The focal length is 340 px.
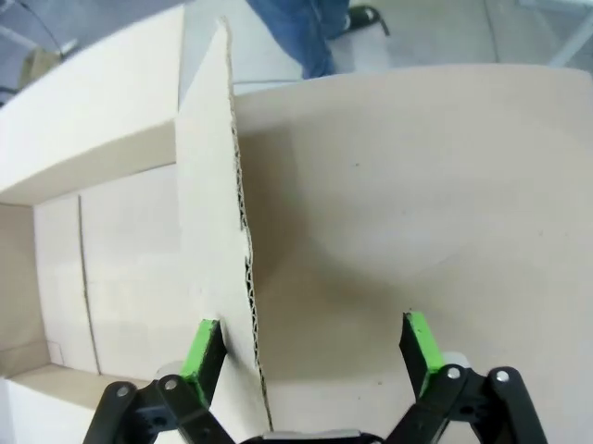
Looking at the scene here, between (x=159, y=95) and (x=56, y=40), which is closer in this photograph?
(x=159, y=95)

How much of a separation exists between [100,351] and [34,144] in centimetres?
26.4

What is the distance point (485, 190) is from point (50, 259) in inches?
21.25

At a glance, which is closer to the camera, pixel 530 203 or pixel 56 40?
pixel 530 203

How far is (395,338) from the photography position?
0.952ft

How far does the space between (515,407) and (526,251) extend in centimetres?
24.9

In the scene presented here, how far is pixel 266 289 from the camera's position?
1.044 feet

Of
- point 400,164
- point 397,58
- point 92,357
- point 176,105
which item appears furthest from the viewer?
point 397,58

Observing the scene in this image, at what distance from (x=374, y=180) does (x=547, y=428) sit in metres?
0.34

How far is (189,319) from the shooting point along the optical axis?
0.33 metres

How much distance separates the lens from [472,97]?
28.3 cm

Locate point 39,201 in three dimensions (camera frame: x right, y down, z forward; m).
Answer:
(-0.370, -0.040, 0.381)

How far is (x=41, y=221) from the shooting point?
0.39 m

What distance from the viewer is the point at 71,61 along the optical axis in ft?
0.93

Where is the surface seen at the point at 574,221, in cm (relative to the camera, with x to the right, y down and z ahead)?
(27.7, -0.7, 25.4)

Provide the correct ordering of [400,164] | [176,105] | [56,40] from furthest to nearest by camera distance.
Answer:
[56,40], [400,164], [176,105]

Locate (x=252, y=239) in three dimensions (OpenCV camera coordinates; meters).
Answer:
(-0.043, 0.010, 0.322)

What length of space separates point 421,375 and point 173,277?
291 mm

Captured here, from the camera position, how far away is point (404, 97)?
0.30 meters

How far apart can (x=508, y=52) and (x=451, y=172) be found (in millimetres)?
1200

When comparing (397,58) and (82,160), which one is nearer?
(82,160)

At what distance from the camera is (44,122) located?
0.28 meters

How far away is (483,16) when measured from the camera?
41.15 inches
